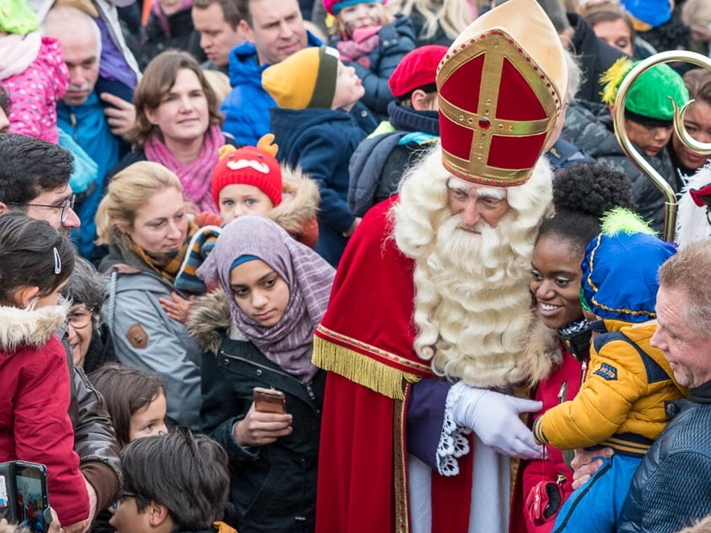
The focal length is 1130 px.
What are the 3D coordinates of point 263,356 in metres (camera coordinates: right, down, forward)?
(-0.38, 0.37, 4.68)

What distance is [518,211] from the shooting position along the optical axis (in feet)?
12.9

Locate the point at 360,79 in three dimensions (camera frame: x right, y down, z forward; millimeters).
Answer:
(30, -1141, 6861)

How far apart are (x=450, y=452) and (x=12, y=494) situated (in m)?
1.66

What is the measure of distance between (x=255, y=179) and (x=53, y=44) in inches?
55.5

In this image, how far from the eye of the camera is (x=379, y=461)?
4.26 metres

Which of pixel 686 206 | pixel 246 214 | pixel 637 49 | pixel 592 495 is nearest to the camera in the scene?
pixel 592 495

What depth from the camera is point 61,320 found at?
10.7 ft

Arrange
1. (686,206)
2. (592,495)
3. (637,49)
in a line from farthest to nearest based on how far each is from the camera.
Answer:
(637,49), (686,206), (592,495)

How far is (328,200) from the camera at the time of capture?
225 inches

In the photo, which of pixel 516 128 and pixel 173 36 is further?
pixel 173 36

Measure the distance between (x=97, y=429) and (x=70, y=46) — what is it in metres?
3.11

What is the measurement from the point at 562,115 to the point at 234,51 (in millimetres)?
3066

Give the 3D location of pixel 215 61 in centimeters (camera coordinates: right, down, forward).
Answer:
(-99, -145, 794)

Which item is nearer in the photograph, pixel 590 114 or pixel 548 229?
pixel 548 229

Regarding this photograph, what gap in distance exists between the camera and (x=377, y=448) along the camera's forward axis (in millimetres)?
4254

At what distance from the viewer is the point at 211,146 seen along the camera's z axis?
6120mm

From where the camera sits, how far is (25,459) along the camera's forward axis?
321cm

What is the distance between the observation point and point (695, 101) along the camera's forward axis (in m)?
5.64

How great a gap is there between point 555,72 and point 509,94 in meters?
0.17

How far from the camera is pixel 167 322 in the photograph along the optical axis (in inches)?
199

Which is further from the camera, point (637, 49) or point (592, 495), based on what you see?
point (637, 49)

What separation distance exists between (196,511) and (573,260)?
5.10 feet
